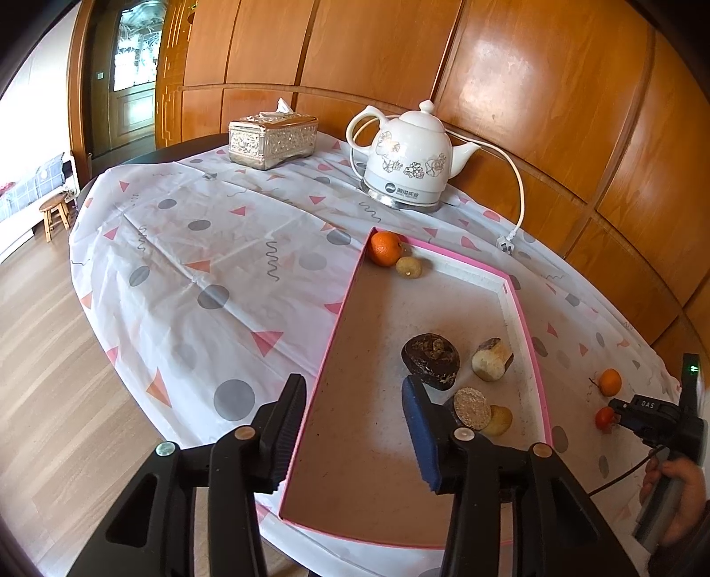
Between the point at 325,485 and the point at 262,443, the one closer to the camera is the point at 262,443.
The distance between the lens and the point at 244,280 is 24.4 cm.
The point at 363,211 appears at a camera distance of 38.6 cm.
